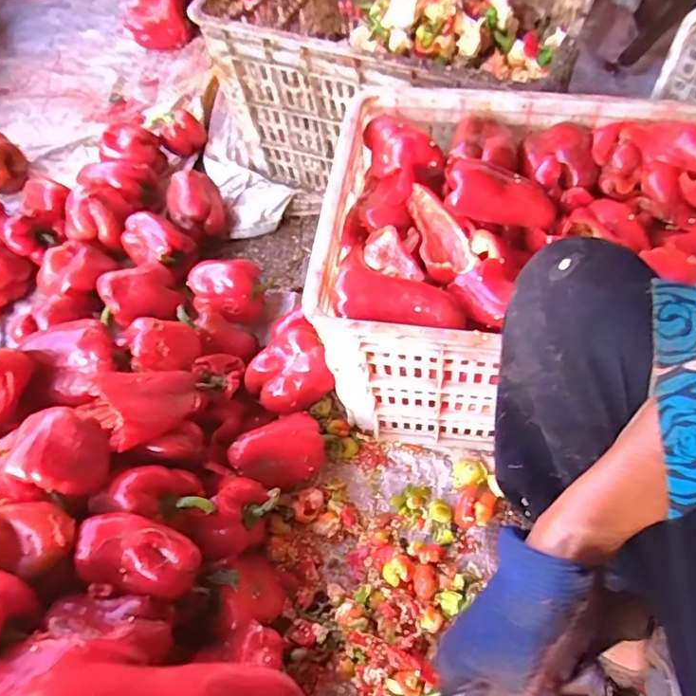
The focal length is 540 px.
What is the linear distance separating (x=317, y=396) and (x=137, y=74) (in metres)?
0.921

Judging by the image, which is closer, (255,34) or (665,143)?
(665,143)

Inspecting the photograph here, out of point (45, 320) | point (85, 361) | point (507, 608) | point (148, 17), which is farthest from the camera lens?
point (148, 17)

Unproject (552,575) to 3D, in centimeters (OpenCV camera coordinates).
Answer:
(10.2, 11.3, 24.6)

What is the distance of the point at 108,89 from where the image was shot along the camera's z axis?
1240 millimetres

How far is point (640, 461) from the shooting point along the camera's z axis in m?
0.264

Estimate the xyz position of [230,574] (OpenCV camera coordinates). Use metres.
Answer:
(-0.126, 0.254, 0.596)

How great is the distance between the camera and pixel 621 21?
1166mm

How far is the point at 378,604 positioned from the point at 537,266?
458 millimetres

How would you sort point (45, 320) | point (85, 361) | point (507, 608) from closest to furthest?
point (507, 608) → point (85, 361) → point (45, 320)

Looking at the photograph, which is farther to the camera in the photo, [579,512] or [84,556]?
[84,556]

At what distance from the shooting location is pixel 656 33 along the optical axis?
1.157 metres

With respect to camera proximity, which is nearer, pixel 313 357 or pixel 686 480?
pixel 686 480

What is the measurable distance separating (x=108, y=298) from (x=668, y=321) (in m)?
0.743

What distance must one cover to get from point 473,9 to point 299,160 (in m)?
0.366

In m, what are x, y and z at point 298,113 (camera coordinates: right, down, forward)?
(-0.069, -0.360, 0.898)

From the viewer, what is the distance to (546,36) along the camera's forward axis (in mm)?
931

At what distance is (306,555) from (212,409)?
0.743 ft

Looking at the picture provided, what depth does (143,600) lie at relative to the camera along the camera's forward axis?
0.527m

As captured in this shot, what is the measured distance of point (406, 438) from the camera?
28.50 inches

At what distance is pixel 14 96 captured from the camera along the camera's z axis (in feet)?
4.087

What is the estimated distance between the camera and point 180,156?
106.0cm

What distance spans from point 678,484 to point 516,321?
14.5 centimetres
